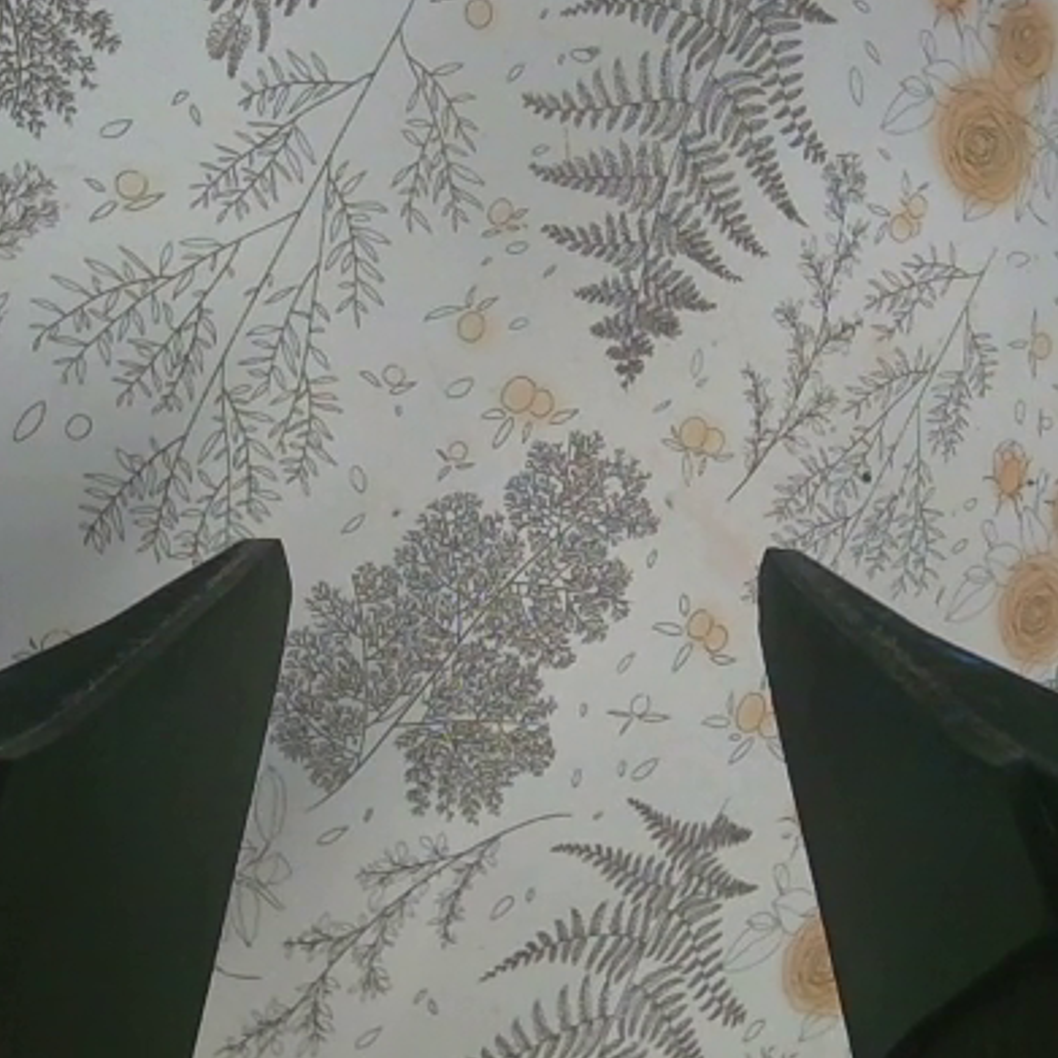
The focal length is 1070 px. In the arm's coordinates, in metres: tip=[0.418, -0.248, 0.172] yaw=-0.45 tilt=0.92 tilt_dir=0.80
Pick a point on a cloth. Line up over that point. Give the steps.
Cloth: at (523, 323)
Spot straight below the gripper: (309, 495)
Offset right in the picture ≈ 0.061 m
Offset up in the picture ≈ 0.048 m
Picture right, in the arm's axes = (cos(yaw), sin(yaw)) = (cos(-0.45), sin(-0.45)) = (0.900, -0.435)
Picture up, in the arm's axes = (-sin(yaw), cos(yaw)) = (0.435, 0.900)
Move = offset right × picture right + offset up × picture up = 0.061 × (0.900, -0.435) + 0.048 × (0.435, 0.900) = (0.076, 0.017) m
Goal = tip + move = (0.418, -0.248) + (0.076, 0.017) = (0.494, -0.231) m
Length of the move = √(0.076² + 0.017²) = 0.078 m
Lined up to begin with (within 0.02 m)? 0.078 ≥ 0.02, so no
